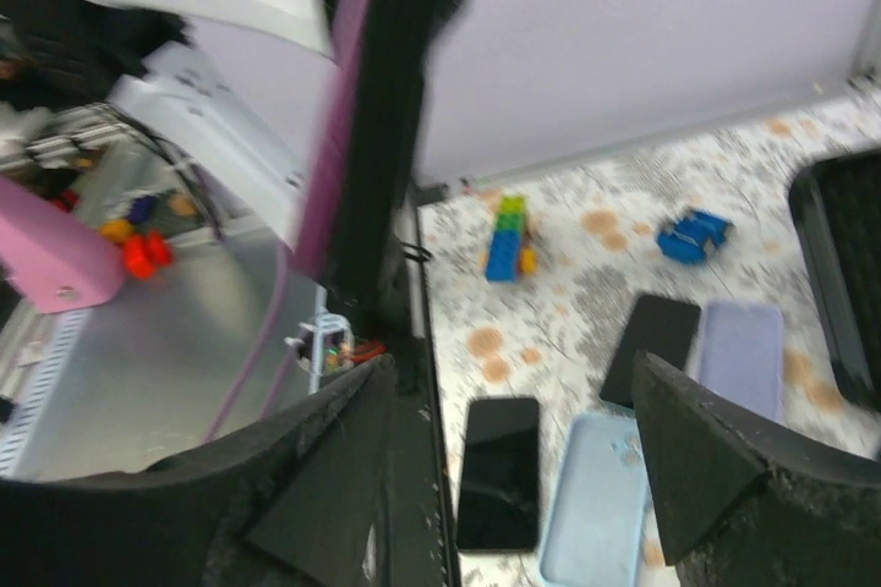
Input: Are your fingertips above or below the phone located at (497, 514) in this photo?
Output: Above.
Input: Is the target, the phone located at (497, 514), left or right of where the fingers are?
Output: Left.
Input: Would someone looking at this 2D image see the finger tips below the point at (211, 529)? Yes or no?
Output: No.
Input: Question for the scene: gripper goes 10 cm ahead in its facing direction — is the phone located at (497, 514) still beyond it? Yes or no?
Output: No.
